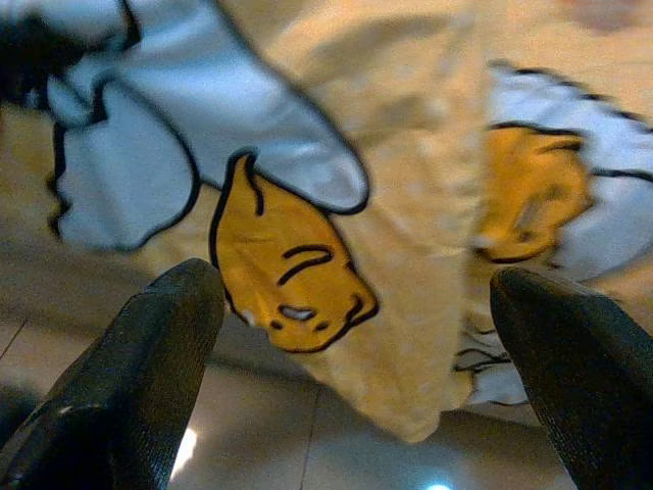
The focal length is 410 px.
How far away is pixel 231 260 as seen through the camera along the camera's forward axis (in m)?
0.32

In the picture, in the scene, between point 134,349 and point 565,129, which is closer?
point 134,349

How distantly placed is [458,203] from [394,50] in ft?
0.33

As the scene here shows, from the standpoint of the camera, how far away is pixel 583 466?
0.235 feet

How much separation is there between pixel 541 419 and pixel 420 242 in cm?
19.8

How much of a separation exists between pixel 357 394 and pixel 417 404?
2.13 inches

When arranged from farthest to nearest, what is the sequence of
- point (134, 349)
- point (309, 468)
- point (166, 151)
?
1. point (309, 468)
2. point (166, 151)
3. point (134, 349)

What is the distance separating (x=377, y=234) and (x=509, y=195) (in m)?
0.10

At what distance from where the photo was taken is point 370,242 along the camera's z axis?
0.973ft

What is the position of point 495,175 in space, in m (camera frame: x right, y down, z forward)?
(0.123, -0.047, 0.298)

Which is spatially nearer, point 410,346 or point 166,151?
point 166,151

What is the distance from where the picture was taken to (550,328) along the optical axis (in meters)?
0.08

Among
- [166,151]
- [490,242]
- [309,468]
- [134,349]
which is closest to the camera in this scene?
[134,349]

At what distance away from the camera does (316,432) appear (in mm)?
698

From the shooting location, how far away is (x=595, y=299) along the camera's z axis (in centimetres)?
7.6

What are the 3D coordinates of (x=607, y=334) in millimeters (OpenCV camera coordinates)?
(46, 15, 67)

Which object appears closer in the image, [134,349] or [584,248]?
[134,349]

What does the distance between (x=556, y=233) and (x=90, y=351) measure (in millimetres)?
324

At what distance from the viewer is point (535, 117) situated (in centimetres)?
28.9

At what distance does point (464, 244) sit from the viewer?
0.26m

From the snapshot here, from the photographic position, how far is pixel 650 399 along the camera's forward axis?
58mm

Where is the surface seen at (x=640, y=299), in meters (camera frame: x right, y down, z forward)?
(0.266, 0.050, 0.347)

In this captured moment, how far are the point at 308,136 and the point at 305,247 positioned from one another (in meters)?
0.08
